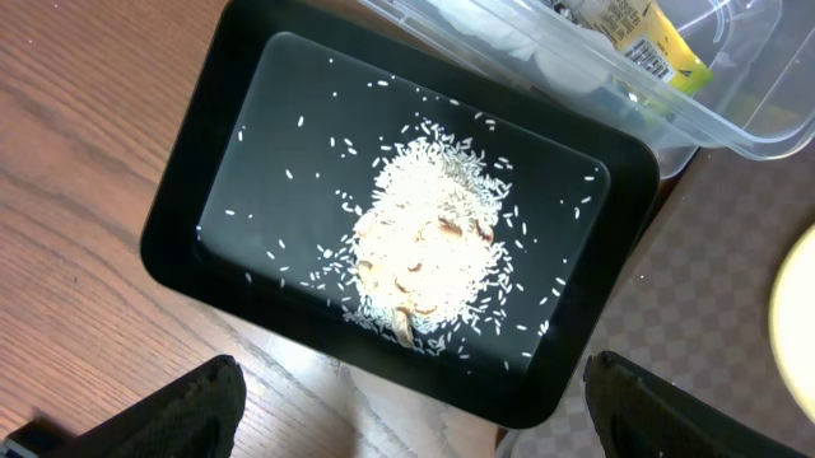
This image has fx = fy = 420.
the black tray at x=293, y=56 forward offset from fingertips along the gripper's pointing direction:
227 mm.
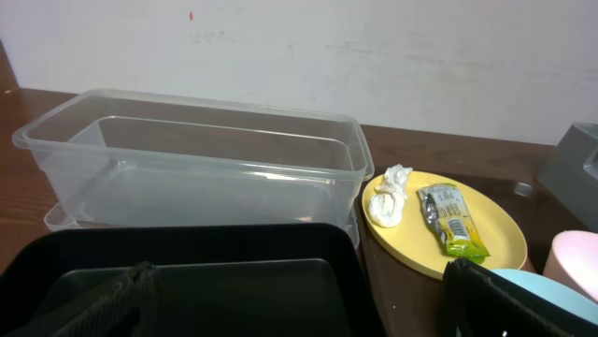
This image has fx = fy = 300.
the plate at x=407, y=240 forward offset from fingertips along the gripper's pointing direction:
204 mm.
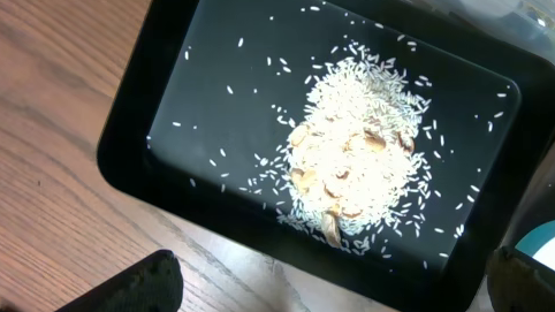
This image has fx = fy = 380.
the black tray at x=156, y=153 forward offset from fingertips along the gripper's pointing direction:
182 mm.
